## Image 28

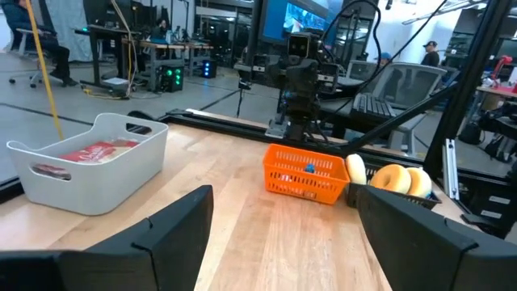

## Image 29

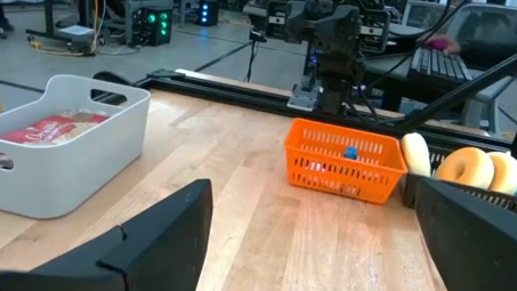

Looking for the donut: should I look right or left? Right
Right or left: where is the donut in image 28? Right
